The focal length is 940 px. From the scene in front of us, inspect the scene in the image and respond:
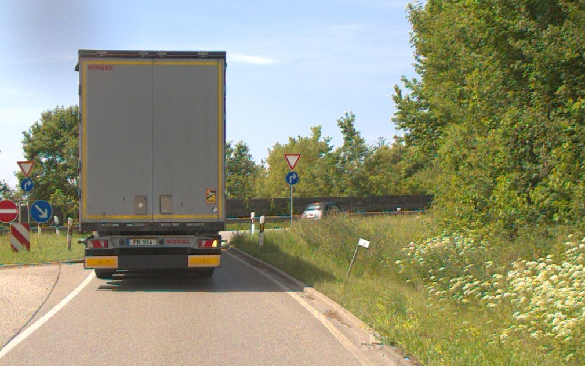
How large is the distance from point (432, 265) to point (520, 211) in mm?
2447

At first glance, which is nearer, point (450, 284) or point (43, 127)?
point (450, 284)

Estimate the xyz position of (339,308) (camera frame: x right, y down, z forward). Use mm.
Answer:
(656, 1682, 13202)

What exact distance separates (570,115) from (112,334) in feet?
38.0

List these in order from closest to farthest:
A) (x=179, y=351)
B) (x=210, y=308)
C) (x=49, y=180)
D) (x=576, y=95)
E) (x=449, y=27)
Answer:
(x=179, y=351), (x=210, y=308), (x=576, y=95), (x=449, y=27), (x=49, y=180)

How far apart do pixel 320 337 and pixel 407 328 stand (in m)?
1.30

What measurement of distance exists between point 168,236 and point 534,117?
7.80 metres

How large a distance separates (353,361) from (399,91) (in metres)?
35.2

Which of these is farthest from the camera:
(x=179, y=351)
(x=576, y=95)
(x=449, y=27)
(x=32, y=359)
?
(x=449, y=27)

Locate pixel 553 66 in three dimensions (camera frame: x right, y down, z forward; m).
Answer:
(5.09, -2.16, 18.76)

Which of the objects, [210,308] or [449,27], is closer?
[210,308]

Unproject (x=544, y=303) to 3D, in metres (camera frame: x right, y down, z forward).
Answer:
(2.84, 1.31, 10.82)

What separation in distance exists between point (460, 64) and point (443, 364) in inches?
718

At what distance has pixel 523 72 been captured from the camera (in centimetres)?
2066

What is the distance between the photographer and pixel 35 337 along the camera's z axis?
10.5 metres

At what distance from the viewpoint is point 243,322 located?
12.2 m

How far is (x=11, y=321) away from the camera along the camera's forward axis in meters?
12.1

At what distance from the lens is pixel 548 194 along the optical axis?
18.1 m

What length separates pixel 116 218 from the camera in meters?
15.7

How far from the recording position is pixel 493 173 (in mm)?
21568

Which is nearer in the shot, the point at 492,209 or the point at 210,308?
the point at 210,308

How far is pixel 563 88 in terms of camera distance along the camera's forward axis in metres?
19.1

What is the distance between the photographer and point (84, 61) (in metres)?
15.8
